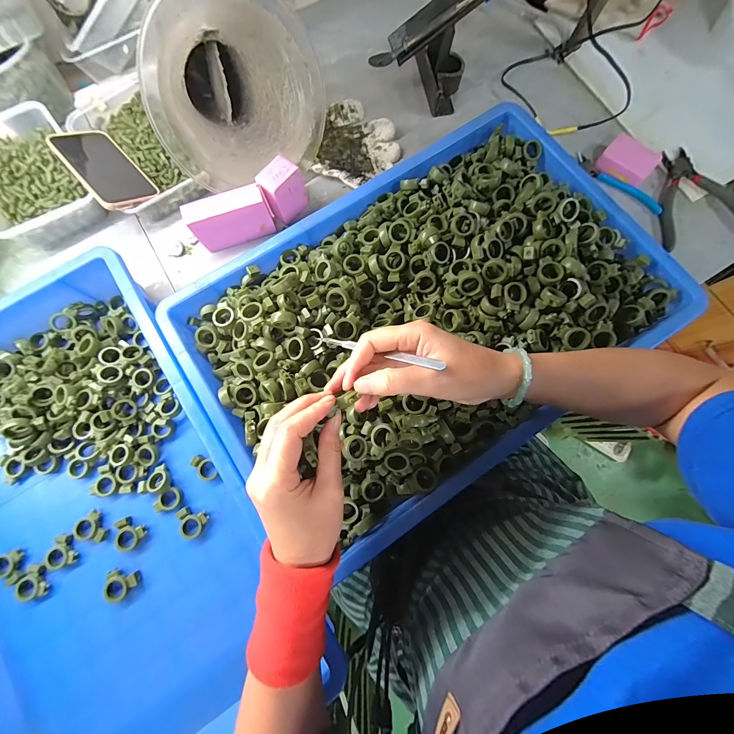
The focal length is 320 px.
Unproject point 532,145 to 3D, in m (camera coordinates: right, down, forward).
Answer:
(0.228, -0.305, 0.436)

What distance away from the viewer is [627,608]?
0.193 metres

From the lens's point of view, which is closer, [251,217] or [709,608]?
[709,608]

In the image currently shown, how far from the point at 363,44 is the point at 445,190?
1.382 feet

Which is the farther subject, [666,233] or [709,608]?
[666,233]

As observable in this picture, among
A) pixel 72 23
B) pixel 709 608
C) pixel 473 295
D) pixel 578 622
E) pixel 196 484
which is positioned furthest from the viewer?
pixel 72 23

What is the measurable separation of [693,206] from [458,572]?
2.126 feet

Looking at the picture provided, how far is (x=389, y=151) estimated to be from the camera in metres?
0.513

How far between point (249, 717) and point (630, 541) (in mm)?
317

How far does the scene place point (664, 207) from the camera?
487 mm

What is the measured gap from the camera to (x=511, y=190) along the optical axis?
40.4 cm

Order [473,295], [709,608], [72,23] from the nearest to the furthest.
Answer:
[709,608] → [473,295] → [72,23]

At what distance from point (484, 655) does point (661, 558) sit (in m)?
0.133

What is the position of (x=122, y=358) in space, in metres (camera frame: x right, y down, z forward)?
(-0.317, -0.011, 0.410)

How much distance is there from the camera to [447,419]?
1.170 ft

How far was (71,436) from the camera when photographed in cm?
40.2

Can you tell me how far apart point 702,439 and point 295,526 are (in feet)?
1.103

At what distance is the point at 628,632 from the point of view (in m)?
0.185

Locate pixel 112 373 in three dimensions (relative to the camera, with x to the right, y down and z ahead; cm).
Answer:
(-33.1, 0.9, 41.1)

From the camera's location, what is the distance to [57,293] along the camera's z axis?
15.91 inches

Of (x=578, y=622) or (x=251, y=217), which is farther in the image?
(x=251, y=217)

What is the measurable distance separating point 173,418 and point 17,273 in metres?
0.351

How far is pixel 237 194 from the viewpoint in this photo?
0.431 m
